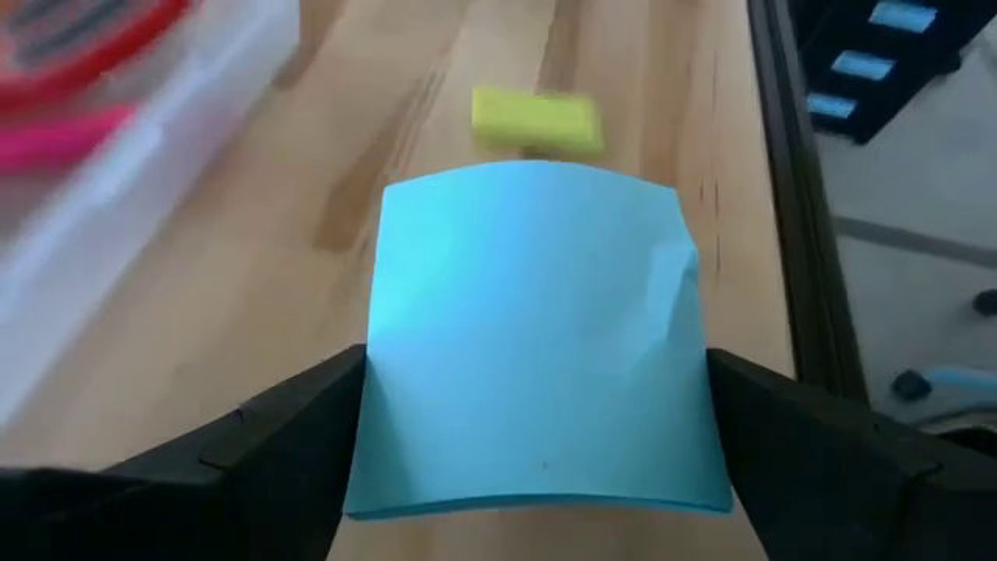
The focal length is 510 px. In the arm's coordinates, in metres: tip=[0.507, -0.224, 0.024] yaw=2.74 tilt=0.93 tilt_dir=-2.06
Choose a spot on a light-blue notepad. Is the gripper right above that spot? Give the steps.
Light-blue notepad: at (536, 343)
Spot straight below the gripper: (548, 373)
Gap right in the picture ≈ -0.007 m
Gap up in the picture ≈ -0.005 m (measured parallel to the ground, though from here the point appears above the landing spot)
Picture right, in the arm's axes = (cos(yaw), sin(yaw)) = (cos(2.74), sin(2.74)) = (-0.920, 0.391)
Picture up, in the arm's axes = (-sin(yaw), cos(yaw)) = (-0.391, -0.920)
Move = gap right × picture right + gap up × picture up = -0.007 × (-0.920, 0.391) + (-0.005) × (-0.391, -0.920) = (0.008, 0.002) m
New position = tip + move = (0.507, -0.224) + (0.008, 0.002) = (0.515, -0.222) m
Length of the move = √(0.008² + 0.002²) = 0.008 m
Lined up (within 0.02 m)? 0.008 < 0.02, so yes
